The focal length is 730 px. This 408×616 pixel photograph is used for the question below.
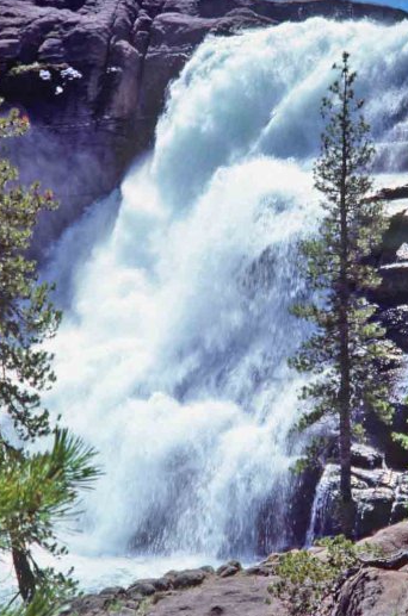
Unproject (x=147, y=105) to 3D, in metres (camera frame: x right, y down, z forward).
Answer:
(-3.41, -12.32, 46.12)

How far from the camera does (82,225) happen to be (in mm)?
43693

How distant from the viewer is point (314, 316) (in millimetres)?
21121

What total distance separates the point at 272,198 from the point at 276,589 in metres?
24.4

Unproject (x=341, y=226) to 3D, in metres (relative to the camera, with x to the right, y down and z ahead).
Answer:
(3.99, -2.32, 21.08)

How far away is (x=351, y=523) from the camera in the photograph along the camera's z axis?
19.3 metres

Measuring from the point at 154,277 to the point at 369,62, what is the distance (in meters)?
15.3

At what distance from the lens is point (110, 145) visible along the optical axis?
44999mm

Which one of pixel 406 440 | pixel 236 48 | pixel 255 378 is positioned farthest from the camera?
pixel 236 48

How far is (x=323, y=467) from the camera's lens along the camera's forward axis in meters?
22.3

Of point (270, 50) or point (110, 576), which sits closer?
point (110, 576)

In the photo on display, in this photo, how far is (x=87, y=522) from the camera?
24.6 m

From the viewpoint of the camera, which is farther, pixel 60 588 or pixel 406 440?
pixel 406 440

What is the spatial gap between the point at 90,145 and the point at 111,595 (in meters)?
33.9

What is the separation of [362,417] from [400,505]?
4.33 m

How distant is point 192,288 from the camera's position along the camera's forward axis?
3236 centimetres

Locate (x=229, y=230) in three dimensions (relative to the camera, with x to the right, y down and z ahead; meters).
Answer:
(1.17, -3.42, 32.84)

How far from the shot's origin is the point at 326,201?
29579 millimetres

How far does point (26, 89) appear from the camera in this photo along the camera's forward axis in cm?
4529

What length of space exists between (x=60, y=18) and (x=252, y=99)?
52.6 ft

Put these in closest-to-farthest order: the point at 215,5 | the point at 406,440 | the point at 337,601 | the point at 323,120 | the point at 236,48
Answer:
the point at 337,601 → the point at 406,440 → the point at 323,120 → the point at 236,48 → the point at 215,5

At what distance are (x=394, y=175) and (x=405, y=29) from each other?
1073 centimetres

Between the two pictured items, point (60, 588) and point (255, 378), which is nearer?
point (60, 588)
